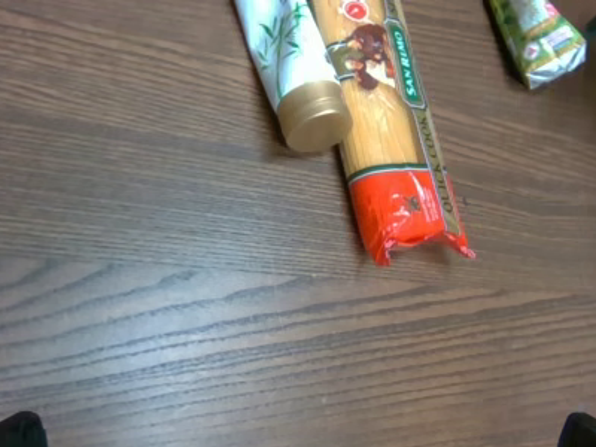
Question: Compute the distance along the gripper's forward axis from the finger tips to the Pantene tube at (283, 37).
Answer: 0.299 meters from the fingertips.

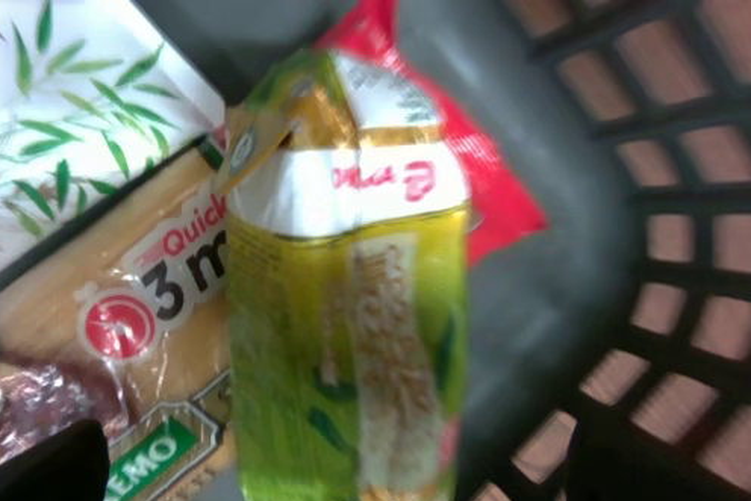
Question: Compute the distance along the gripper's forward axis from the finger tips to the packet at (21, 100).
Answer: 0.054 meters from the fingertips.

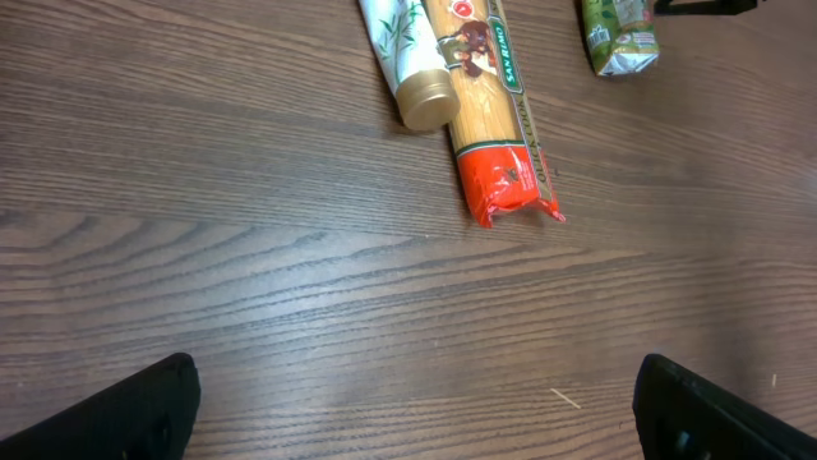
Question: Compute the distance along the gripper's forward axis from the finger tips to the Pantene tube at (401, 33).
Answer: 0.298 meters from the fingertips.

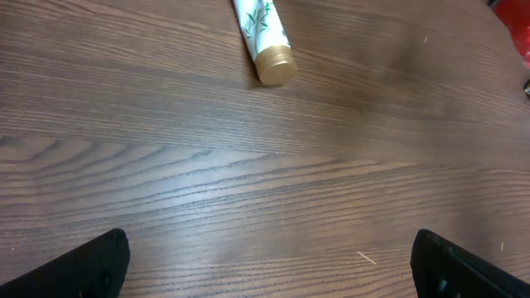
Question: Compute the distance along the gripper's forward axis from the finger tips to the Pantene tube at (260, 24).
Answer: 0.295 meters from the fingertips.

